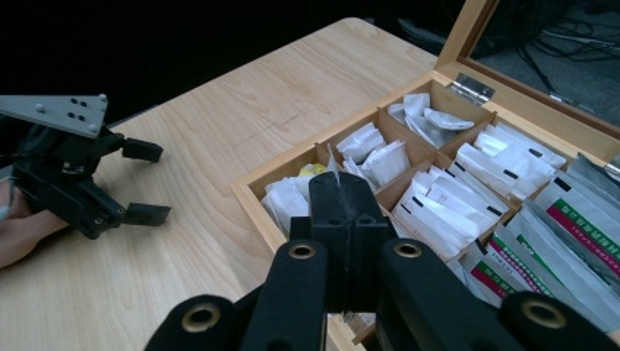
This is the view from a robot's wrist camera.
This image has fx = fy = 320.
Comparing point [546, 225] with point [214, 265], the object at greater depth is point [214, 265].
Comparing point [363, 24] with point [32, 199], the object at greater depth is point [363, 24].
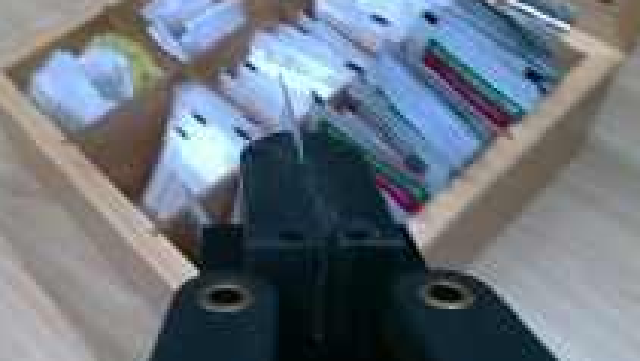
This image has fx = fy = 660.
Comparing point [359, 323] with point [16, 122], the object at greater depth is point [16, 122].
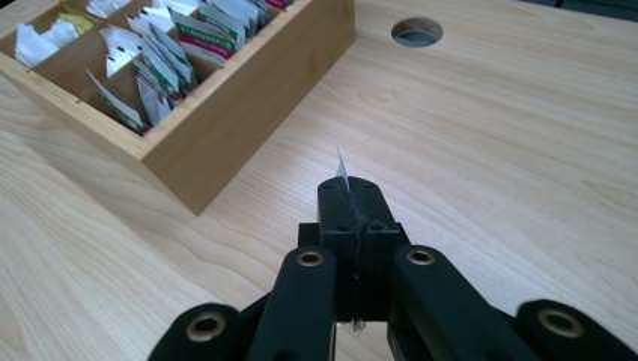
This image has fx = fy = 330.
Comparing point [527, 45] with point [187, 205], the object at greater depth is point [527, 45].
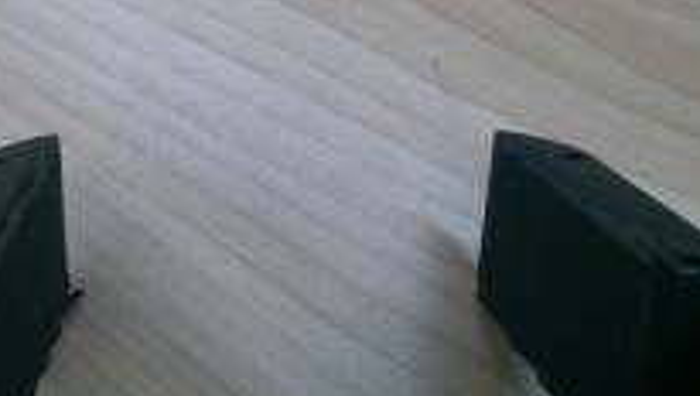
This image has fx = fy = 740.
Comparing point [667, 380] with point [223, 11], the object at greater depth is point [223, 11].
